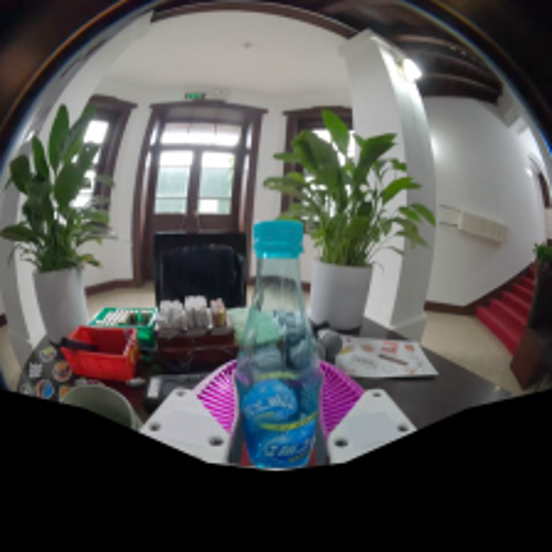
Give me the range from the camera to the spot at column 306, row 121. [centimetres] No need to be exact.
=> 300 cm
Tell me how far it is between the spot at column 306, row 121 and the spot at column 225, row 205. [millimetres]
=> 2064 mm
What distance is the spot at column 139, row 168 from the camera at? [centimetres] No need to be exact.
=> 244 cm
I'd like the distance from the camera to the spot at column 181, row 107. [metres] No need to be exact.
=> 2.28 m
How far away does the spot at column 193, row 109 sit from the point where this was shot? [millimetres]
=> 2434 mm
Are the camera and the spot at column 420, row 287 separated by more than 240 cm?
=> no
